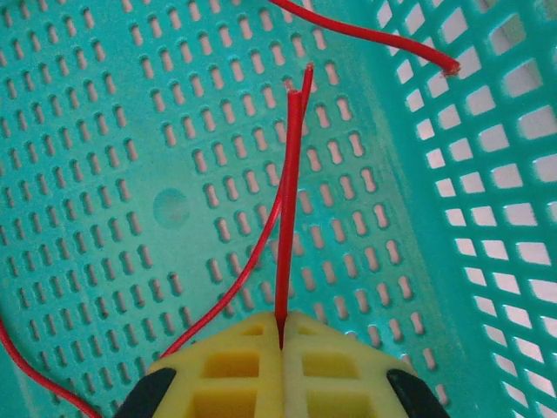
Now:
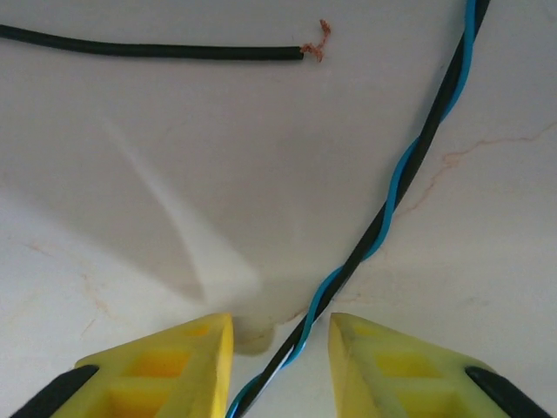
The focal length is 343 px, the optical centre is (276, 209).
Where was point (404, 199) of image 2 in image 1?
out of view
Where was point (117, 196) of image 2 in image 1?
out of view
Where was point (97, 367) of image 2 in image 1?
on the gripper
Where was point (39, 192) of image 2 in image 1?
out of view
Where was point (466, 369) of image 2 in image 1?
on the gripper
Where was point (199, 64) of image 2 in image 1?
out of view
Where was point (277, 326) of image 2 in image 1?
out of view
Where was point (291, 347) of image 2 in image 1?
out of view
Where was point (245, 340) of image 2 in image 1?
out of view
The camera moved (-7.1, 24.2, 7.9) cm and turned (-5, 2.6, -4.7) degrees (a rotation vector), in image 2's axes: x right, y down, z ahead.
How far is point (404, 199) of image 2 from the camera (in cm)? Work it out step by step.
Match in image 1: out of view, so can't triangulate
Depth by eye ≈ 9.1 cm
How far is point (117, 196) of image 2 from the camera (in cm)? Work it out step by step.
Match in image 1: out of view, so can't triangulate
Depth by eye ≈ 9.6 cm
